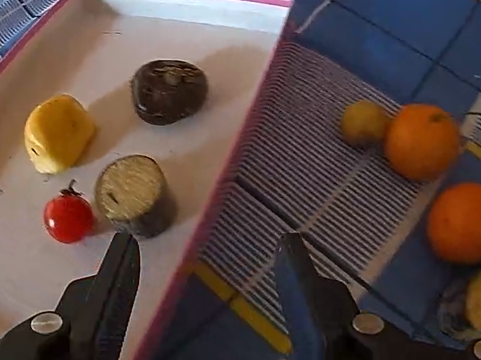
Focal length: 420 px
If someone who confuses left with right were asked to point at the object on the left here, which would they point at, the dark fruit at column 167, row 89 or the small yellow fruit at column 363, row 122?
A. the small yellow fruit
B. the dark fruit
A
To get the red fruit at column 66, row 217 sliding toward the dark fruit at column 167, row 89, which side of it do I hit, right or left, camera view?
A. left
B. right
A
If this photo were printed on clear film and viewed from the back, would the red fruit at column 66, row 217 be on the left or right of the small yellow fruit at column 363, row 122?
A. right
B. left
A
